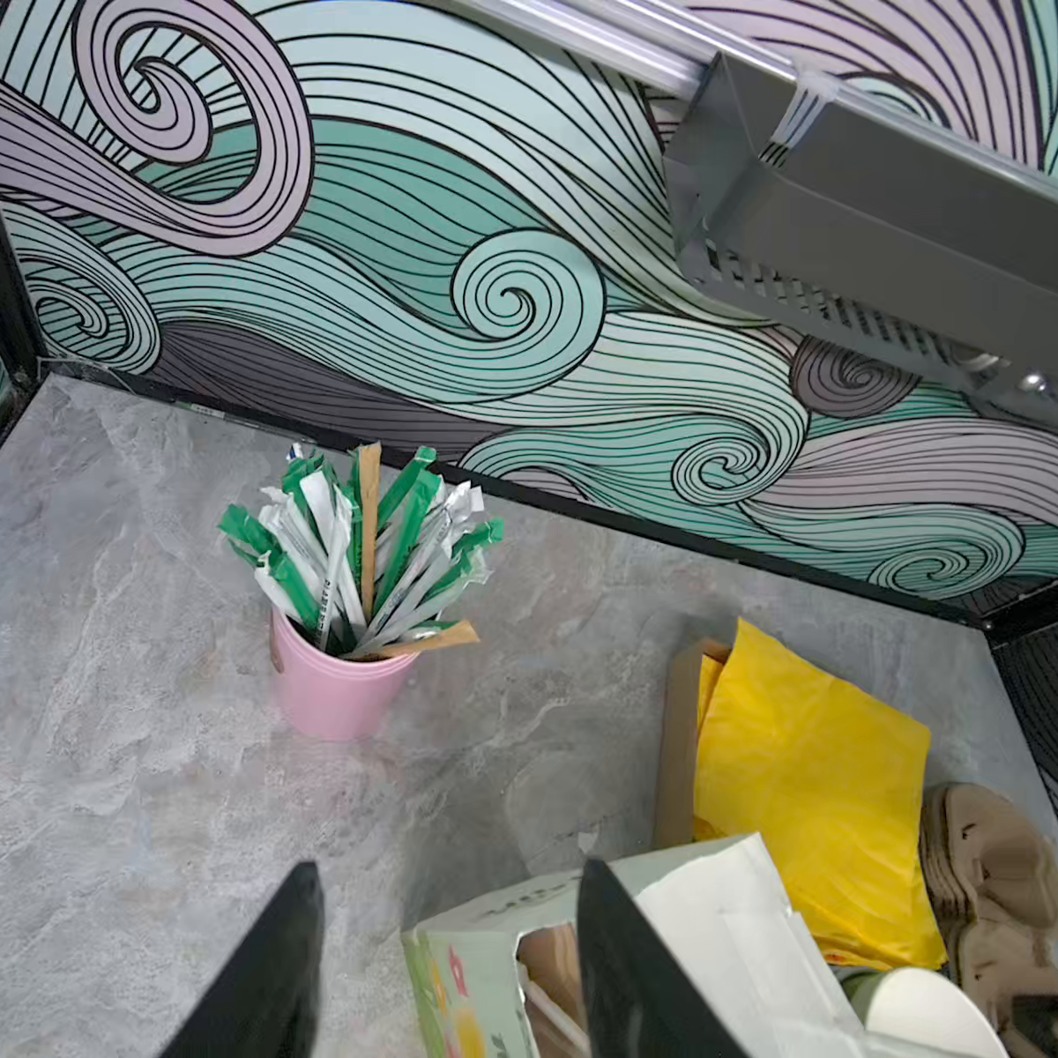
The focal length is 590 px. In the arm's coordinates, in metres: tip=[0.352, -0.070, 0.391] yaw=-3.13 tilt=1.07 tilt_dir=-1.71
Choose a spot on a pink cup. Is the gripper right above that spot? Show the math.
Pink cup: at (335, 696)
Where the gripper would land: (302, 938)
Offset right in the picture ≈ -0.002 m
Offset up in the picture ≈ 0.123 m
Picture right, in the arm's axes = (cos(yaw), sin(yaw)) = (cos(-3.13), sin(-3.13)) = (-1.000, -0.012)
Picture up, in the arm's axes = (-sin(yaw), cos(yaw)) = (0.012, -1.000)
Move = offset right × picture right + offset up × picture up = -0.002 × (-1.000, -0.012) + 0.123 × (0.012, -1.000) = (0.003, -0.123) m
Goal = tip + move = (0.352, -0.070) + (0.003, -0.123) = (0.355, -0.193) m
Length of the move = √(0.003² + (-0.123)²) = 0.123 m
Lined up (within 0.02 m)? 0.123 ≥ 0.02, so no
